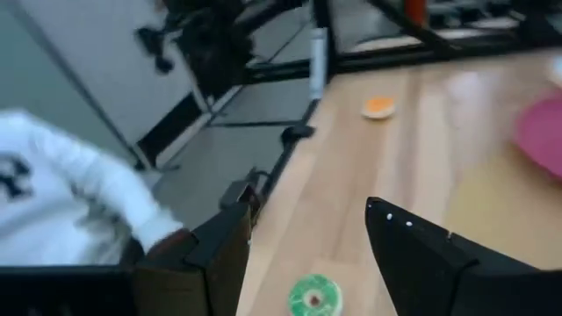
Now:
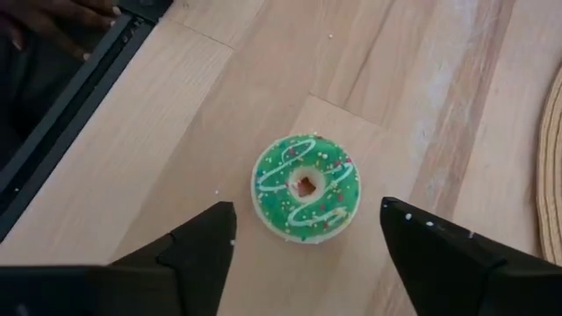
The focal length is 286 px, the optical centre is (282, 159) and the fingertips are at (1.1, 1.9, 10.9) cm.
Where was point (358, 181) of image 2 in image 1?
[338, 290]
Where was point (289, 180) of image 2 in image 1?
[304, 297]
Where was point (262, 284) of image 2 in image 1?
out of view
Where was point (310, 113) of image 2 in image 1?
[317, 266]
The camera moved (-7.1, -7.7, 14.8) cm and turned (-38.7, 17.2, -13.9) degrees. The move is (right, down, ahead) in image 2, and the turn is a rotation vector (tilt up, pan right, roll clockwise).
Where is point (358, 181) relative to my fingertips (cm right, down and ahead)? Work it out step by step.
Match in image 1: (338, 290)
Lens distortion: small
With the camera's turn undone = (338, 290) rotated by (38.7, -17.2, 13.9) degrees = (241, 86)
Disparity in x = 241 − 358 = -117 px
Pixels from centre = 241 − 282 = -41 px
Depth = (focal length × move right − pixels from centre × move ahead) / disparity = (286 × (-7.1) − (-41) × 14.8) / (-117) = (-2030.6 − (-606.8)) / (-117) = -1423.8 / (-117) = 12.2 cm
Right of the camera = (x − centre x) × depth / focal length = (358 − 282) × 12.2 / 286 = 3.2 cm
Down from the camera = (y − centre y) × depth / focal length = (181 − 159) × 12.2 / 286 = 0.9 cm
Offset = (right, down, depth) − fingertips = (3.2, 0.9, 12.2) − (1.1, 1.9, 10.9) = (2.1, -1.0, 1.3) cm
Between the fingers? maybe
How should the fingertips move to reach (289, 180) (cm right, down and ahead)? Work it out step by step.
Match in image 1: (304, 297)
Lens distortion: small
With the camera's turn undone = (304, 297) rotated by (38.7, -17.2, 13.9) degrees = (207, 85)
Disparity in y = 85 − 180 = -95 px
Pixels from centre = 85 − 159 = -74 px
Depth = (focal length × move down − pixels from centre × move ahead) / disparity = (286 × (-7.7) − (-74) × 14.8) / (-95) = (-2202.2 − (-1095.2)) / (-95) = -1107 / (-95) = 11.7 cm
Right of the camera = (x − centre x) × depth / focal length = (289 − 282) × 11.7 / 286 = 0.3 cm
Down from the camera = (y − centre y) × depth / focal length = (180 − 159) × 11.7 / 286 = 0.9 cm
Offset = (right, down, depth) − fingertips = (0.3, 0.9, 11.7) − (1.1, 1.9, 10.9) = (-0.8, -1.0, 0.8) cm
Between the fingers? maybe
